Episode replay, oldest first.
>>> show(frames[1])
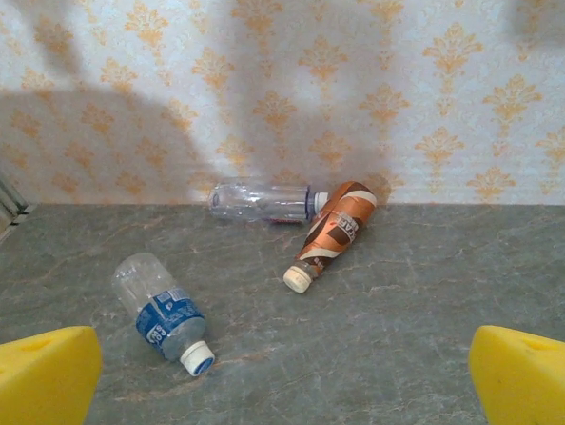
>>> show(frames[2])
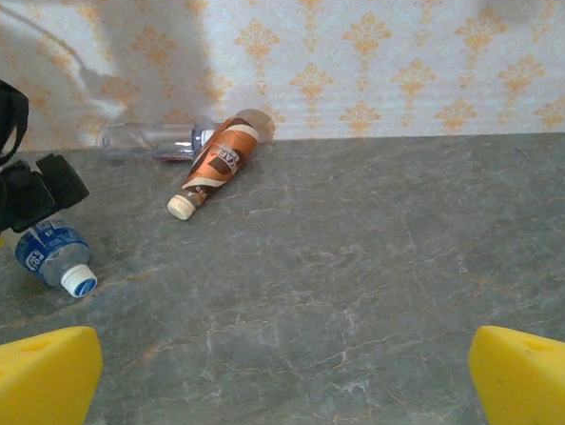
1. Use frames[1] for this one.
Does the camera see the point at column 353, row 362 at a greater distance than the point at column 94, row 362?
yes
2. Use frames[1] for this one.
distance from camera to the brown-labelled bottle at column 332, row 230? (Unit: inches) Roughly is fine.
The range from the camera to the brown-labelled bottle at column 332, row 230 is 18 inches.
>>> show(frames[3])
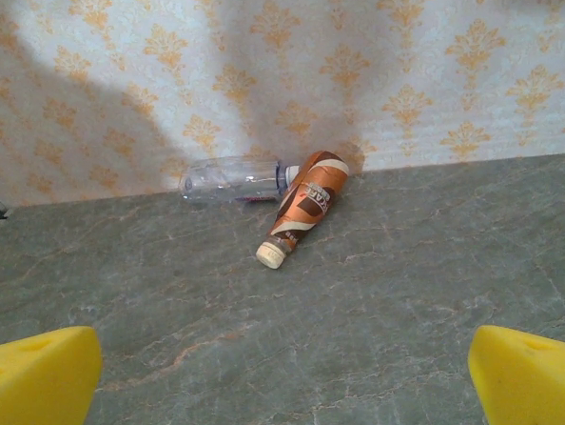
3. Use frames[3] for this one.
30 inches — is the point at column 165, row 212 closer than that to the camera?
yes
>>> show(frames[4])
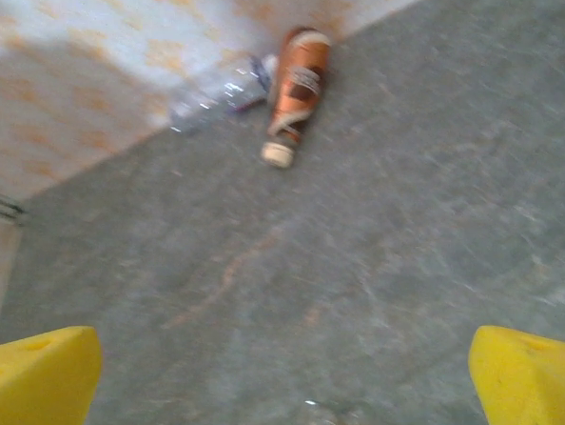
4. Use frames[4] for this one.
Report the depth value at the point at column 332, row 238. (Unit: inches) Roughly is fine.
Looking through the camera, the point at column 332, row 238 is about 15 inches away.
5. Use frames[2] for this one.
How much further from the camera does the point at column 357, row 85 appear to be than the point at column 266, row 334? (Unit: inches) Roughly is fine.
Subtracting the depth of the point at column 266, row 334 from that of the point at column 357, row 85 gives 6 inches.
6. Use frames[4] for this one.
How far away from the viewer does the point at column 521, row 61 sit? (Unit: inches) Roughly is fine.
Relative to the camera, the point at column 521, row 61 sits at a depth of 14 inches.
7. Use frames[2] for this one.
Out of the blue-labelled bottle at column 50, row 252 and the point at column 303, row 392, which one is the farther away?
Between the blue-labelled bottle at column 50, row 252 and the point at column 303, row 392, the more distant from the lens is the blue-labelled bottle at column 50, row 252.
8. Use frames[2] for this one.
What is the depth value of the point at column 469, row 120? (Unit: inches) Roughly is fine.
The camera sees the point at column 469, row 120 at a depth of 22 inches.
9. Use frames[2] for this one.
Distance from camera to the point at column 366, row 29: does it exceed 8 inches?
yes
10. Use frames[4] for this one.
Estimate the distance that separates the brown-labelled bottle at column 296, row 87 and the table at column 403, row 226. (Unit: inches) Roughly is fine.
As the crow flies, the brown-labelled bottle at column 296, row 87 to the table at column 403, row 226 is 8 inches.
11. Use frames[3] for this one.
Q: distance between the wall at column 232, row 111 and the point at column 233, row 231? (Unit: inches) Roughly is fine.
Measured point to point, the wall at column 232, row 111 and the point at column 233, row 231 are 6 inches apart.
